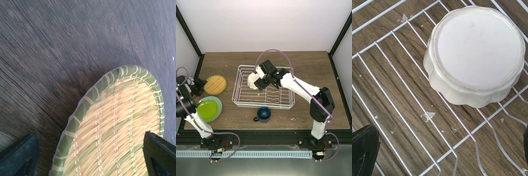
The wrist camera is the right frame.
Centering the tool tip on the rack near 389,60 calls for a sideways translation of 91mm to the left.
The gripper's remaining advance to be level with the rack near 389,60 is 155mm.
